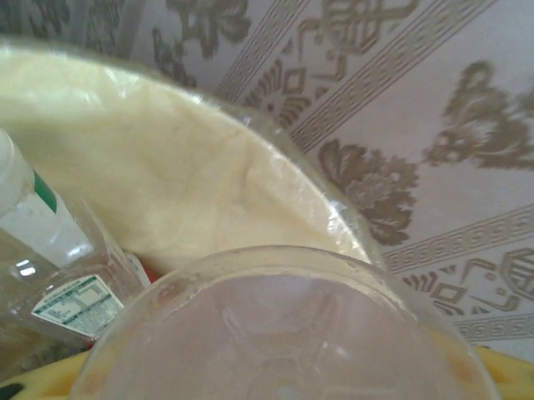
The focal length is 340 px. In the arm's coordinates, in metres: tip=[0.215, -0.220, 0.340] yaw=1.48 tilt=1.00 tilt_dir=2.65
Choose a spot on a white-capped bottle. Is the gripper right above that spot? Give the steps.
White-capped bottle: at (61, 279)
Going straight down, the gripper lands at: (276, 341)
Gap right in the picture ≈ -0.055 m
Gap up in the picture ≈ 0.034 m
Picture right, in the arm's axes = (cos(yaw), sin(yaw)) = (cos(1.48), sin(1.48)) = (0.091, 0.996)
Picture up, in the arm's axes = (-sin(yaw), cos(yaw)) = (-0.996, 0.091)
Move = gap right · picture right + gap up · picture up = -0.055 · (0.091, 0.996) + 0.034 · (-0.996, 0.091) = (-0.039, -0.052) m
New position = tip + move = (0.215, -0.220) + (-0.039, -0.052) = (0.176, -0.272) m
Length of the move = √((-0.039)² + (-0.052)²) = 0.065 m
Lined up (within 0.02 m)? 0.065 ≥ 0.02, so no
